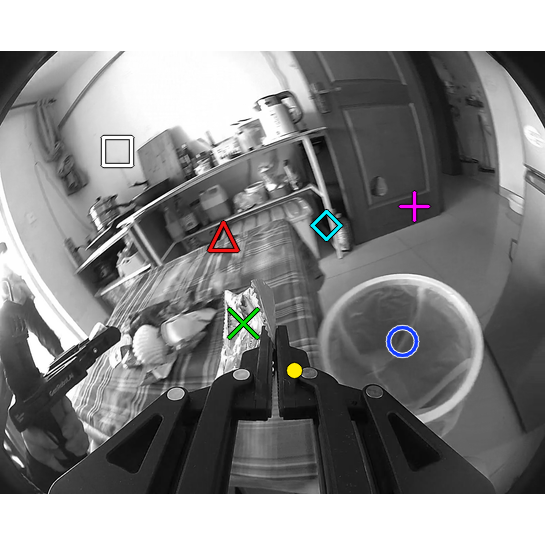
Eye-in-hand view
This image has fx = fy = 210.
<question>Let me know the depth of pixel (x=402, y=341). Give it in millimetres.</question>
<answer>345mm</answer>
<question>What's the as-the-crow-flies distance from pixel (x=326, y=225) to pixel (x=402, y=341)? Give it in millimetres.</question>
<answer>1079mm</answer>
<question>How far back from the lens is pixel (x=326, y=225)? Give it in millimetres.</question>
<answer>1308mm</answer>
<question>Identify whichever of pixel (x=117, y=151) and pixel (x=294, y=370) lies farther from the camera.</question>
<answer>Pixel (x=117, y=151)</answer>
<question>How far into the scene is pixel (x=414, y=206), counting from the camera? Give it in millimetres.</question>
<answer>1074mm</answer>
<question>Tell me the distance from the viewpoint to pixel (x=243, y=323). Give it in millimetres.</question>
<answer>145mm</answer>
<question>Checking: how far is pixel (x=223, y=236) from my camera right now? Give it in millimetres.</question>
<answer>1218mm</answer>
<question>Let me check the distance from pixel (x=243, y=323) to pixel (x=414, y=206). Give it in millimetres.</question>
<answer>1432mm</answer>
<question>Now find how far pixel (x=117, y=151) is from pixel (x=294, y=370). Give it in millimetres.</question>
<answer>1832mm</answer>
